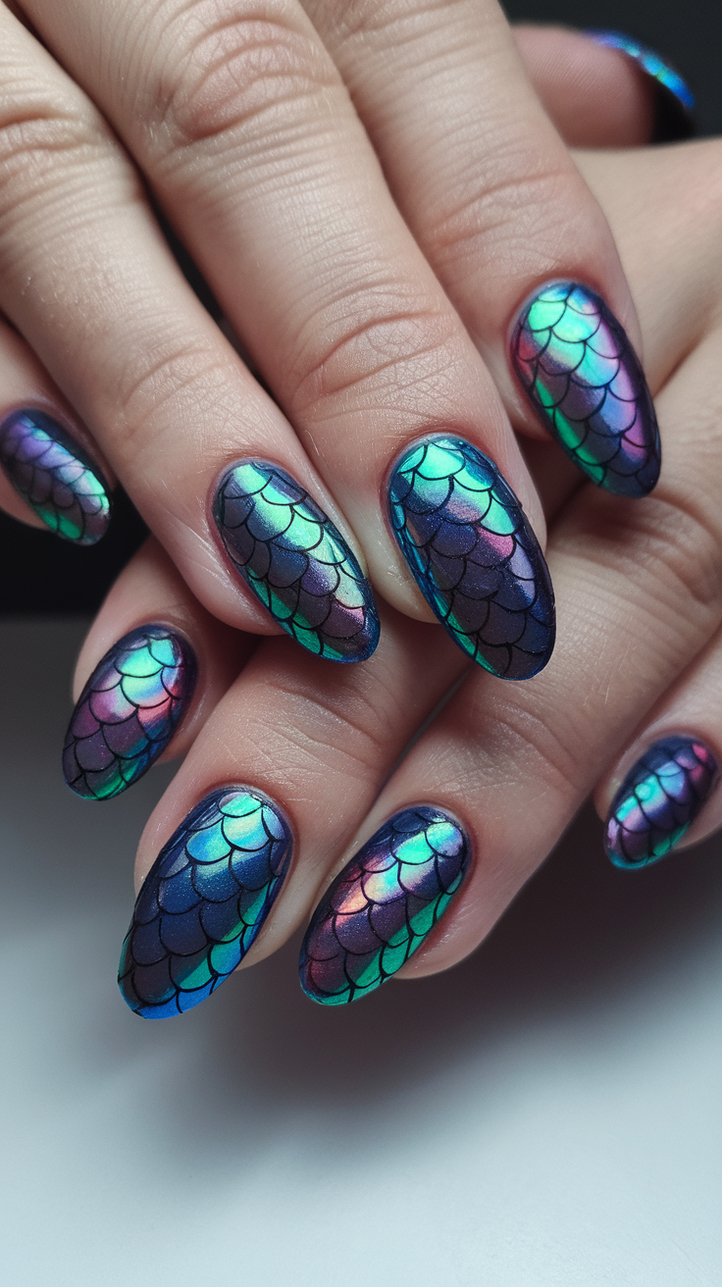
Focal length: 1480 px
How long is the holographic nail at column 474, row 555, measured along its longest visible side? Round it.
Answer: 2 cm
In this picture, how far from the camera is the holographic nail at column 474, row 555? Round it.
Answer: 11 cm
How long is it, the teal shimmer nail at column 296, row 560? Round it.
Answer: 2 cm
